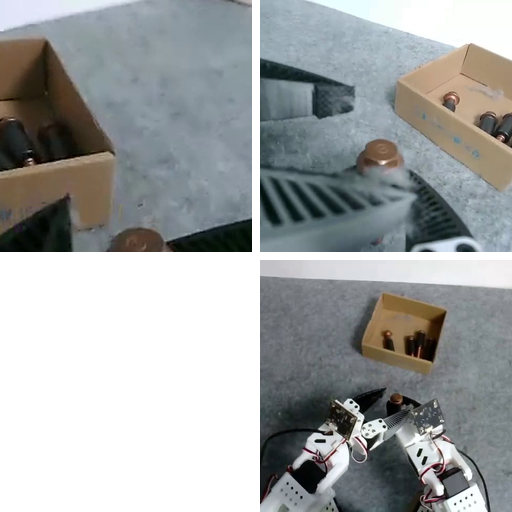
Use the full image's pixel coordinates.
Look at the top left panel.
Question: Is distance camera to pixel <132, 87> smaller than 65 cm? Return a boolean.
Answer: true

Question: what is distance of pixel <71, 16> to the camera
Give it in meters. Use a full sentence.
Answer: From the viewpoint of this photo, pixel <71, 16> is 0.546 m away.

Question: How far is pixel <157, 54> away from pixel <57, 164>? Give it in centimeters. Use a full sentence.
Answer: The distance separating pixel <157, 54> and pixel <57, 164> is roughly 22.8 cm.

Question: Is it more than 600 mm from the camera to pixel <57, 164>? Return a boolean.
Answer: false

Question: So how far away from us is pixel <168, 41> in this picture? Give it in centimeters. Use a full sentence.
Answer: Along the camera's viewing axis, pixel <168, 41> is 50.9 cm out.

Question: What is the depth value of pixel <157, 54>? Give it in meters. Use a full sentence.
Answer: The camera sees pixel <157, 54> at a depth of 0.485 m.

